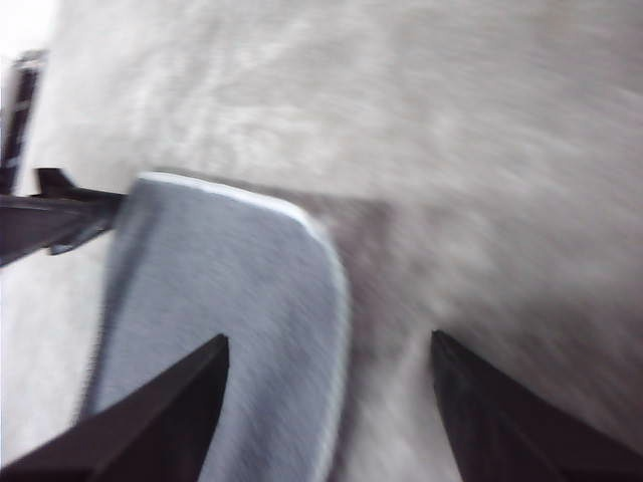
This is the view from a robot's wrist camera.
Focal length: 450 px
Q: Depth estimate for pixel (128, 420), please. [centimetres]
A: 8.1 centimetres
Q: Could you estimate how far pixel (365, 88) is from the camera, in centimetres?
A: 16.6 centimetres
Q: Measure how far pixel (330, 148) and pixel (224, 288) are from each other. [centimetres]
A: 8.4 centimetres
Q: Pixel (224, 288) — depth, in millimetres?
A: 210 millimetres
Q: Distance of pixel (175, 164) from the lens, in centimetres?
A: 28.2 centimetres
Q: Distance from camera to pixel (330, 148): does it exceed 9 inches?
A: No
